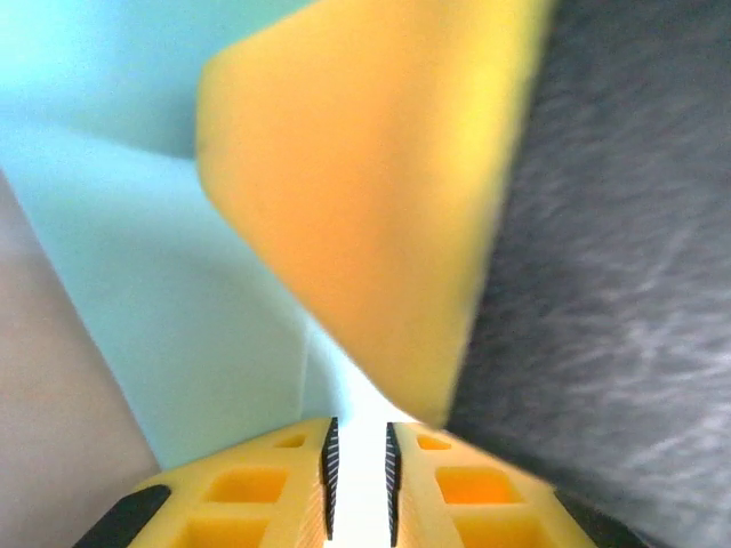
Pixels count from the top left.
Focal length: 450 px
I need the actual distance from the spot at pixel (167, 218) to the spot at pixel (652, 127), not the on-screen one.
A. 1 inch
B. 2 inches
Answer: B. 2 inches
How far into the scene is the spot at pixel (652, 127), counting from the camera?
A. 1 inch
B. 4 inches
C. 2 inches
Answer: A. 1 inch
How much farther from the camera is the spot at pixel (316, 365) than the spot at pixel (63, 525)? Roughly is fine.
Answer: 1 inch
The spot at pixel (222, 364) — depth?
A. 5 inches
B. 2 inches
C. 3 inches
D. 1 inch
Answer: C. 3 inches
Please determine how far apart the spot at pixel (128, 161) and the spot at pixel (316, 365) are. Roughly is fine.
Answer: 2 inches
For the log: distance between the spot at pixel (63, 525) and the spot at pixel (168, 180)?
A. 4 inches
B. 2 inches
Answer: B. 2 inches
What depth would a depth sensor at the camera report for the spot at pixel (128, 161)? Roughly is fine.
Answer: 2 inches
